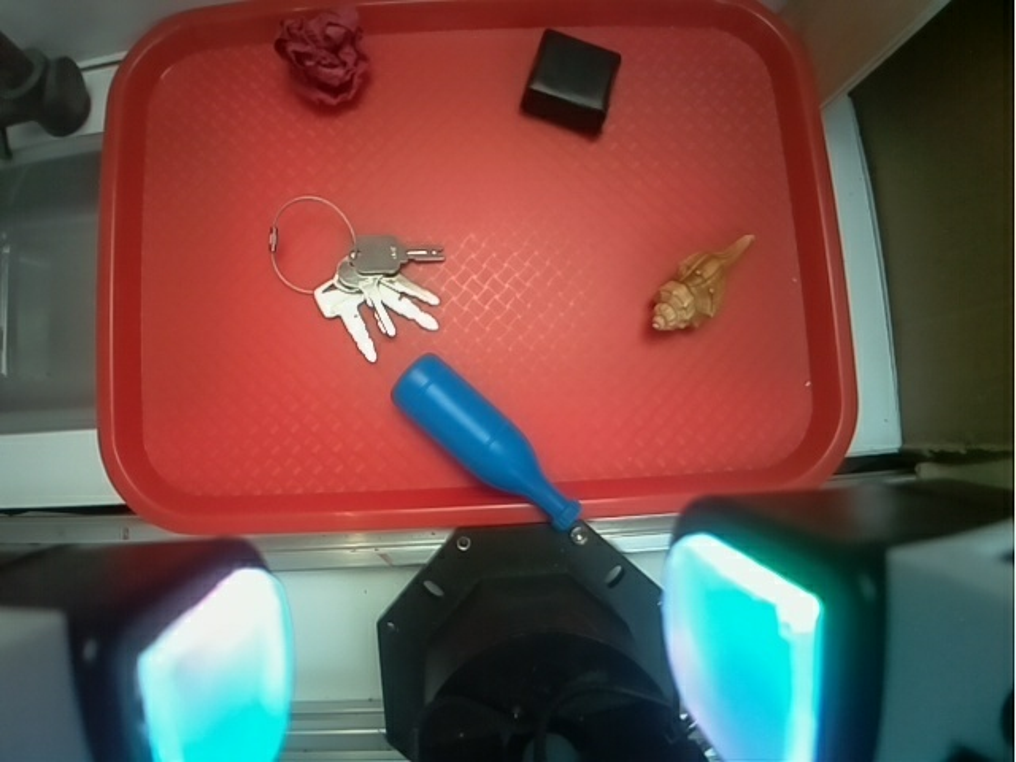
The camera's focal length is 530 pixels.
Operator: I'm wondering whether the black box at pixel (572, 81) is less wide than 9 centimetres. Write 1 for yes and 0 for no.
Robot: 1
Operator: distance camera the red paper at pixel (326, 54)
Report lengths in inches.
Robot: I'd estimate 11.0 inches.
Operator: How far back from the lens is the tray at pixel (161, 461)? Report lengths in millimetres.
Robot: Roughly 288 millimetres from the viewpoint.
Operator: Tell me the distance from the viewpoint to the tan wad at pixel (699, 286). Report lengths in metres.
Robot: Somewhere near 0.265 metres.
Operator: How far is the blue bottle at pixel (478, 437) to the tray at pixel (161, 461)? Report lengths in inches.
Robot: Looks like 7.2 inches.
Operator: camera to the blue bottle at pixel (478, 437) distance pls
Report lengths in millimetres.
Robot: It's about 260 millimetres away.
